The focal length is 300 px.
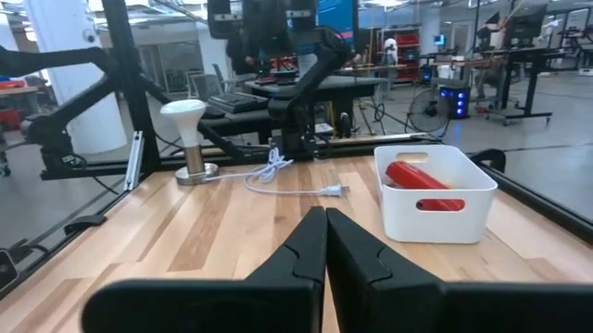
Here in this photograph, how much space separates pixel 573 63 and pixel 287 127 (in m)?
5.710

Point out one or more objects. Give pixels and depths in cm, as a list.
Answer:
- stapler [422,176]: 46.7 cm

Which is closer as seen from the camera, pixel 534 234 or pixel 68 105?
pixel 534 234

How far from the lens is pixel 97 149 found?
3.646 meters

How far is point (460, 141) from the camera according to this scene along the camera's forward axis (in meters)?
3.785

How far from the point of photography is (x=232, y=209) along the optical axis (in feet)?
1.763

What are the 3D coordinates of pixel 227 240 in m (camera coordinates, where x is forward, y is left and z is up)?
(0.444, 0.103, -0.104)

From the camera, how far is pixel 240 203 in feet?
1.838

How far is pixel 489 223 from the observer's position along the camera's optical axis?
43.8 cm

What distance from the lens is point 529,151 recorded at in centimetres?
329.9

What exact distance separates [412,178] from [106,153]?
4.093 meters

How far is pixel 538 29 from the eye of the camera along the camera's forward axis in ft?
13.204

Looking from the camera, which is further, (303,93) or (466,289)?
(303,93)

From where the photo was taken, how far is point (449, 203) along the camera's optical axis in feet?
1.260

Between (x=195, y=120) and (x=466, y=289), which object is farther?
(x=195, y=120)

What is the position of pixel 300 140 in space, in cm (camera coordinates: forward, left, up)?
(75.4, -0.7, 7.4)

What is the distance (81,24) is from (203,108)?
3.724m

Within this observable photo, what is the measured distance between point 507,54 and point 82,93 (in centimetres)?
513.7
